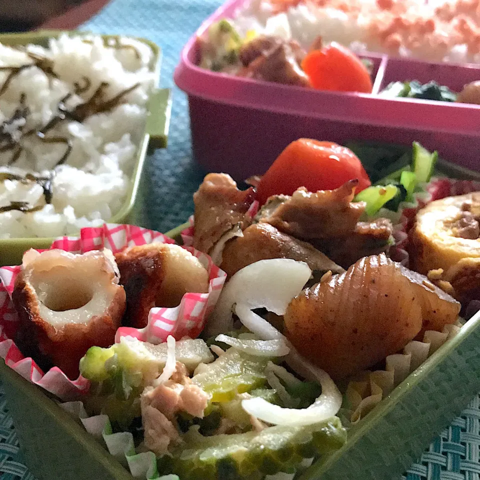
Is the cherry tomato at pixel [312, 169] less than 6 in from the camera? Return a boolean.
false
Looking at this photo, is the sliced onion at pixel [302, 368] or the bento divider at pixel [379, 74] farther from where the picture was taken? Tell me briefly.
It's the bento divider.
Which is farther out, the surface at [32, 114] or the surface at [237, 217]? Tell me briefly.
The surface at [32, 114] is further away.
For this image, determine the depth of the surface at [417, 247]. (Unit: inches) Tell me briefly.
I'd say 9.8 in.
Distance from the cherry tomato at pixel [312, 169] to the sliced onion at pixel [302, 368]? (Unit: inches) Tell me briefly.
It's about 3.0 in.
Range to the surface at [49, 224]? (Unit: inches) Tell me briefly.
It's about 10.5 in away.
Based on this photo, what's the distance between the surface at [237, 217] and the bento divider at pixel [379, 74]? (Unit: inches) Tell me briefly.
approx 5.3 in
